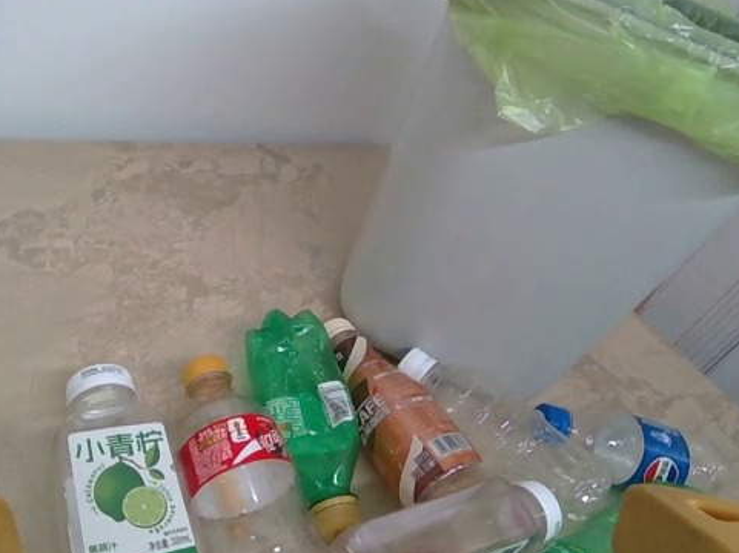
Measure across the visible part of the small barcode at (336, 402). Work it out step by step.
True span ~ 2.6 cm
Edge pixels: (330, 383), (343, 421)
Span in the image = sqrt((343 - 330)**2 + (421 - 383)**2) = 40 px
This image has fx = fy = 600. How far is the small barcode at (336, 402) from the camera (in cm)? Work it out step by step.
Depth = focal length * true span / span in the image = 600 * 2.6 / 40 = 39.0 cm
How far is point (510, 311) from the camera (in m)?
0.42
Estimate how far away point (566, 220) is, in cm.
36.8
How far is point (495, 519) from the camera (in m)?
0.34
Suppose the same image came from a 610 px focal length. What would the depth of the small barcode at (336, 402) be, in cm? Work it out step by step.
Depth = focal length * true span / span in the image = 610 * 2.6 / 40 = 39.6 cm
